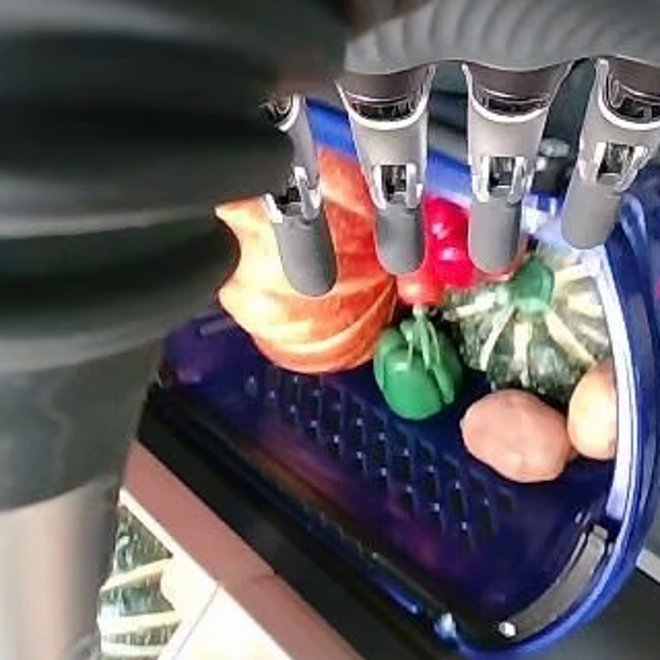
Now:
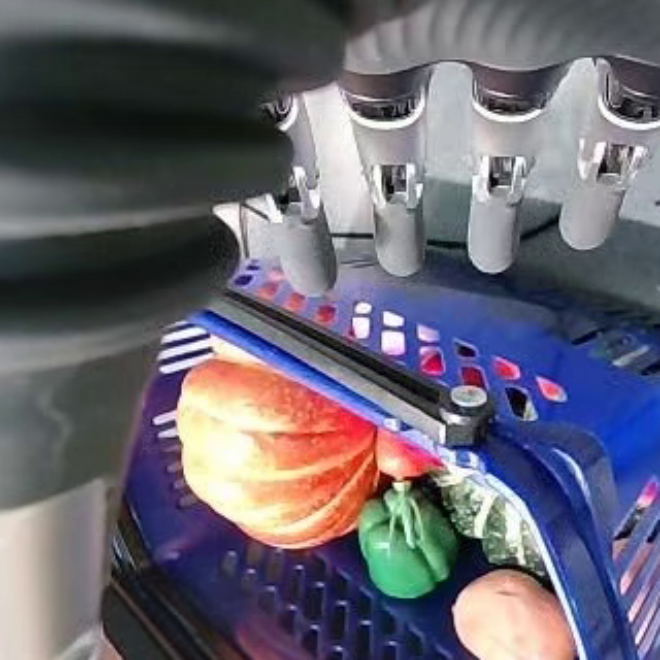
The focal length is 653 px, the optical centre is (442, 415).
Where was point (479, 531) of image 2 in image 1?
[485, 360]
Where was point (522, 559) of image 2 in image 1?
[526, 380]
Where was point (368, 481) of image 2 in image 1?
[385, 311]
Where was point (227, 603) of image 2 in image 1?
[253, 418]
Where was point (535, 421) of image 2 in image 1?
hidden
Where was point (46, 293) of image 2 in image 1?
on the gripper
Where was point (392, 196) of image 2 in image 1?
on the gripper
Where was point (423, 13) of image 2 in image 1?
on the gripper
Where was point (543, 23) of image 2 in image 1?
on the gripper
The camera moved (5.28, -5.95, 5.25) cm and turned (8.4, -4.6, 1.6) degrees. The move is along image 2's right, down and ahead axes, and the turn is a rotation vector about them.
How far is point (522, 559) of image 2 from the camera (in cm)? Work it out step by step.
Same point in image 1: (526, 380)
Lens distortion: small
Corrected for the turn = (526, 380) rotated by (-8.4, 4.6, -1.6) degrees = (581, 473)
Disparity in y = 473 - 559 = -86 px
Pixels from centre = 473 - 415 = 58 px
Depth = (focal length * move down - pixels from centre * move ahead) / disparity = (653 * (-5.95) - 58 * 5.25) / (-86) = (-3885.35 - 304.5) / (-86) = -4189.85 / (-86) = 48.7 cm
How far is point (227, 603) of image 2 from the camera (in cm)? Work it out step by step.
Same point in image 1: (253, 418)
Lens distortion: small
Corrected for the turn = (253, 418) rotated by (-8.4, 4.6, -1.6) degrees = (308, 518)
Disparity in y = 518 - 603 = -85 px
Pixels from centre = 518 - 415 = 103 px
Depth = (focal length * move down - pixels from centre * move ahead) / disparity = (653 * (-5.95) - 103 * 5.25) / (-85) = (-3885.35 - 540.75) / (-85) = -4426.1 / (-85) = 52.1 cm
